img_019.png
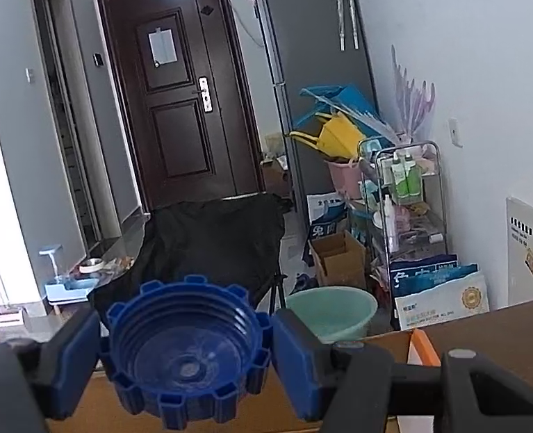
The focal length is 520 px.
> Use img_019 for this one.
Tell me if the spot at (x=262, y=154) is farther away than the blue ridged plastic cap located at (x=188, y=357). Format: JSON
{"value": true}
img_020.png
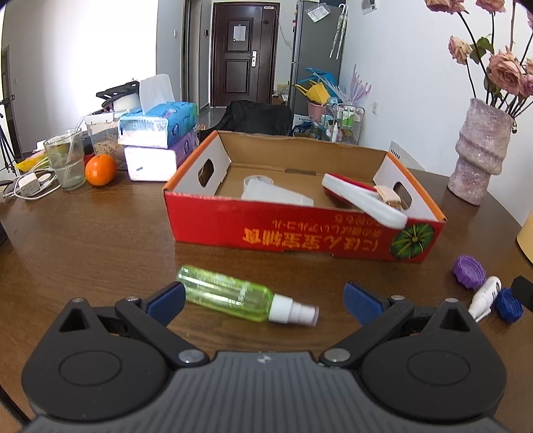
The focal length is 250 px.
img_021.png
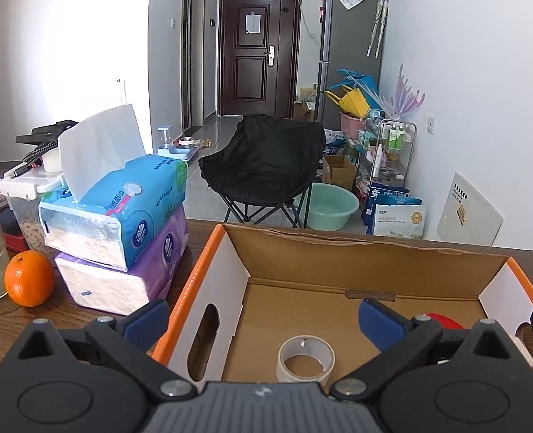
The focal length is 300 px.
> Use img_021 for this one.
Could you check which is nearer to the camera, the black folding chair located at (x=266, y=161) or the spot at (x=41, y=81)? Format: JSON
{"value": "black folding chair located at (x=266, y=161)"}
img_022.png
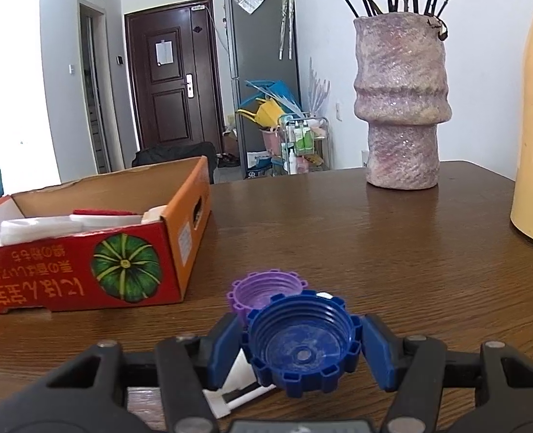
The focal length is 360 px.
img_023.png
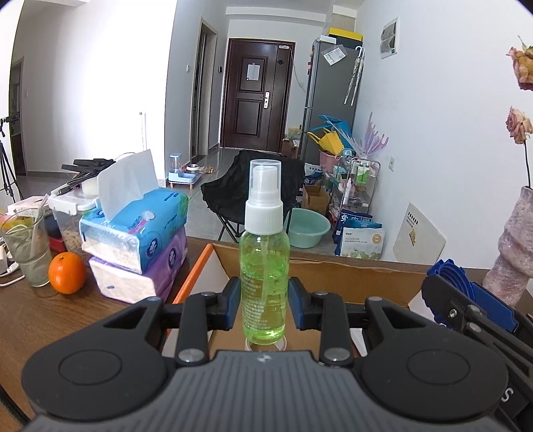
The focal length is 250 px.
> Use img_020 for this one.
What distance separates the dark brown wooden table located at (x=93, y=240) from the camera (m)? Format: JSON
{"value_m": 0.28}
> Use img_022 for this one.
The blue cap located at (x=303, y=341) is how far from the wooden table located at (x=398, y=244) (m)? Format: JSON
{"value_m": 0.21}
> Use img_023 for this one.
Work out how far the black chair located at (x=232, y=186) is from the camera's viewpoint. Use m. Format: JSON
{"value_m": 1.54}
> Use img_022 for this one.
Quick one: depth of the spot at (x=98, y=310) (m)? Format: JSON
{"value_m": 0.27}
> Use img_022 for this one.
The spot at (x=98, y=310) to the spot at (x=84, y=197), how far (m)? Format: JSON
{"value_m": 0.25}
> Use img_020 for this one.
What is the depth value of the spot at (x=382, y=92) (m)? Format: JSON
{"value_m": 1.43}
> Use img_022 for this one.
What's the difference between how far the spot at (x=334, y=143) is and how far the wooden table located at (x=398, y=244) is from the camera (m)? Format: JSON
{"value_m": 1.60}
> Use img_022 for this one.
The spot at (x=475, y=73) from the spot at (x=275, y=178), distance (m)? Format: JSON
{"value_m": 0.49}
